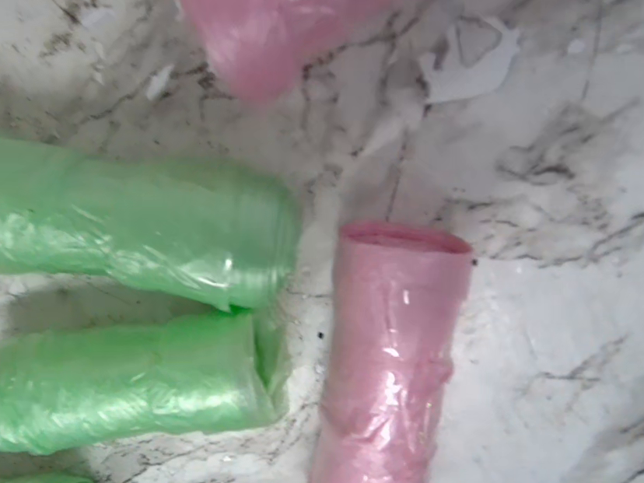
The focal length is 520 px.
If I'm looking through this camera, how far away is the pink roll seen at column 385, row 397, in cm? Leave out the unit.
14.5
How far does the point at column 31, row 162 lie from the point of view of this shot, in cm? Leave out the unit.
14.2
Length of the straight line joining the point at column 31, row 162 and the pink roll seen at column 385, row 397, in cm? Leave out the unit.
11.8
Let me check the distance from the point at column 638, row 475 to the point at column 183, row 44. Use cm. Leave out the unit.
19.5
What's the distance to the point at column 474, row 349 from the camera position, in cm? Leave out the unit.
17.6
Determine the distance from the point at column 509, row 77 to the point at column 474, row 349. Use cm. Leave out the unit.
7.6
